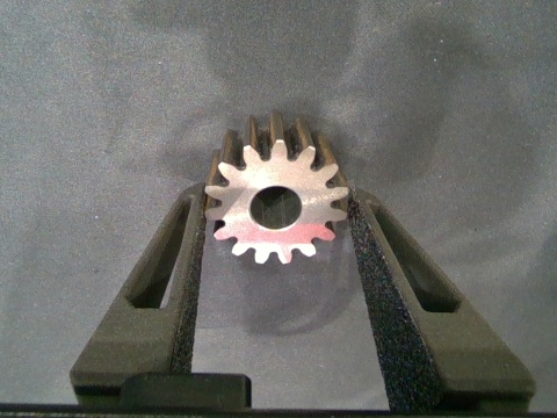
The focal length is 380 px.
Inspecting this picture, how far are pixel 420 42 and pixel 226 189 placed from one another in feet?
0.23

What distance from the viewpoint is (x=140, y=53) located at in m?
0.11

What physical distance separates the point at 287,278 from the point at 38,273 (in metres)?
0.10

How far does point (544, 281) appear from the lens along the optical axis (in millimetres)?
171

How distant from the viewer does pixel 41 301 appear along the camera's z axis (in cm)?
15.7

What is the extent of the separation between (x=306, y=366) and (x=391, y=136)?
0.409 feet

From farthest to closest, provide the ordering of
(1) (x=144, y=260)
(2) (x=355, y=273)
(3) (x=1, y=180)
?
1. (2) (x=355, y=273)
2. (3) (x=1, y=180)
3. (1) (x=144, y=260)

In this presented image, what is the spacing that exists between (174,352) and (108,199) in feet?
0.27

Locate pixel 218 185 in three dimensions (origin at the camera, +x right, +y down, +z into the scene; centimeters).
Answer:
(-1.7, -0.7, 10.8)

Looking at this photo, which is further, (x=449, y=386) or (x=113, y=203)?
(x=113, y=203)

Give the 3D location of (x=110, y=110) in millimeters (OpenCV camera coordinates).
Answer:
(-54, -31, 116)

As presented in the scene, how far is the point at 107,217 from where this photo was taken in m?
0.14

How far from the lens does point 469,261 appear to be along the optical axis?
162mm

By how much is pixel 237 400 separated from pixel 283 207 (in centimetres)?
6.8

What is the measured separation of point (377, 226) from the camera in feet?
0.34

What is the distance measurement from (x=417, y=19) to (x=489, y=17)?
0.02 metres

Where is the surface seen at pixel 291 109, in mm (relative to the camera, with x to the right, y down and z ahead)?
(4, -32, 121)

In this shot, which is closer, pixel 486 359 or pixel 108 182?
pixel 486 359

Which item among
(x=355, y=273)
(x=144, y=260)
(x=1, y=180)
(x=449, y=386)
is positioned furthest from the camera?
(x=355, y=273)

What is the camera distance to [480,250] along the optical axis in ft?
0.52

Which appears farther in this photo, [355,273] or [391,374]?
[355,273]

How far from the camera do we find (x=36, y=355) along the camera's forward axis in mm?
177

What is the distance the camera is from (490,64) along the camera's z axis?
11.9 centimetres
